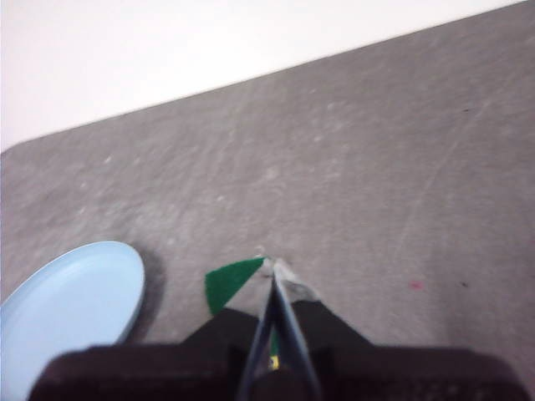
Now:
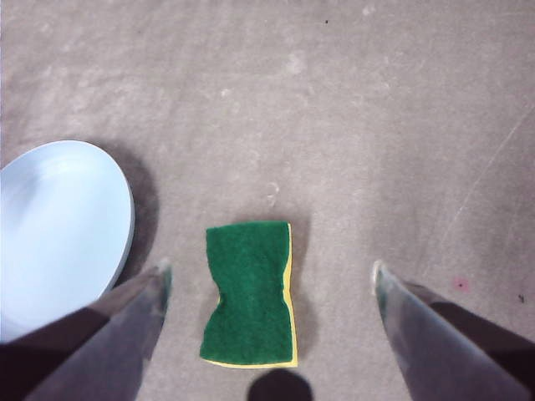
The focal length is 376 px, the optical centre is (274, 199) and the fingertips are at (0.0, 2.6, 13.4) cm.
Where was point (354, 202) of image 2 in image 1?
[323, 246]
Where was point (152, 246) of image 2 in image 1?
[159, 310]
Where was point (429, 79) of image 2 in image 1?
[365, 166]
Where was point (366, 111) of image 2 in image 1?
[324, 190]
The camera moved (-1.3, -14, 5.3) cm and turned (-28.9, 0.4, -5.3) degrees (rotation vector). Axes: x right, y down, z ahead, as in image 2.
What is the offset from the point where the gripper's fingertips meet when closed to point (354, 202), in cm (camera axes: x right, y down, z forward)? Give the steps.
In image 1: (323, 246)
Lens distortion: small
With the camera's turn undone = (323, 246) rotated by (28.9, -0.4, 5.3) degrees = (328, 54)
Disparity in y = 54 - 202 = -148 px
Pixels from centre = 54 - 199 = -145 px
Depth = (focal length · move down - pixels from centre · move ahead) / disparity = (376 · (-14) - (-145) · 5.3) / (-148) = (-5264 - (-768.5)) / (-148) = -4495.5 / (-148) = 30.4 cm
Right of the camera = (x - centre x) · depth / focal length = (354 - 274) · 30.4 / 376 = 6.5 cm
Down from the camera = (y - centre y) · depth / focal length = (202 - 199) · 30.4 / 376 = 0.2 cm
Offset = (right, down, depth) - fingertips = (6.5, 0.2, 30.4) - (0.0, 2.6, 13.4) = (6.5, -2.4, 17.0) cm
Between the fingers? no
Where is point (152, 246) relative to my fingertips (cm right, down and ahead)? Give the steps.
In image 1: (159, 310)
Lens distortion: small
With the camera's turn undone = (159, 310) rotated by (28.9, -0.4, 5.3) degrees = (157, 105)
Disparity in y = 105 - 246 = -141 px
Pixels from centre = 105 - 199 = -94 px
Depth = (focal length · move down - pixels from centre · move ahead) / disparity = (376 · (-14) - (-94) · 5.3) / (-141) = (-5264 - (-498.2)) / (-141) = -4765.8 / (-141) = 33.8 cm
Right of the camera = (x - centre x) · depth / focal length = (152 - 274) · 33.8 / 376 = -11.0 cm
Down from the camera = (y - centre y) · depth / focal length = (246 - 199) · 33.8 / 376 = 4.2 cm
Offset = (right, down, depth) - fingertips = (-11.0, 4.2, 33.8) - (0.0, 2.6, 13.4) = (-11.0, 1.6, 20.4) cm
Between the fingers? no
